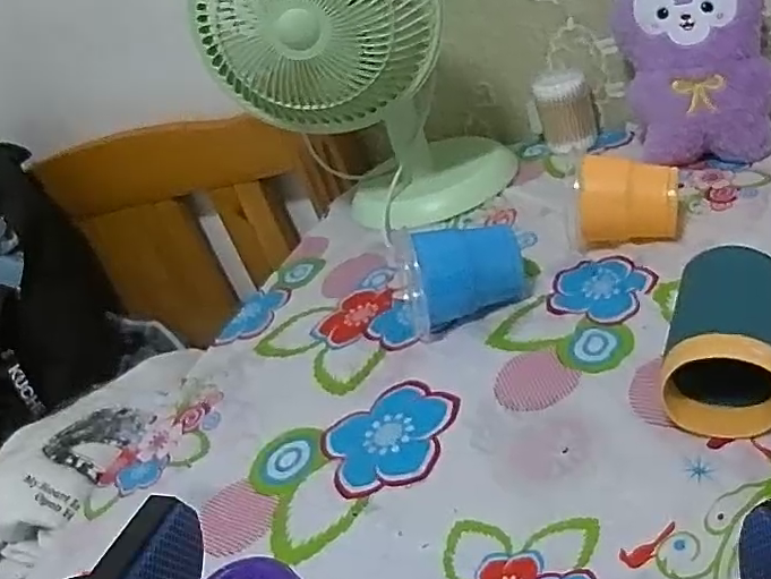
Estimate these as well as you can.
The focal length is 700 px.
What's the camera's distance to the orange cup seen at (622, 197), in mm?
around 485 millimeters

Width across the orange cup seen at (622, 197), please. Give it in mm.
around 73 millimeters

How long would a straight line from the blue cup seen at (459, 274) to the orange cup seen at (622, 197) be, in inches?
around 5 inches

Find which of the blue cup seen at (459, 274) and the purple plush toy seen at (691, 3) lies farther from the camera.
the purple plush toy

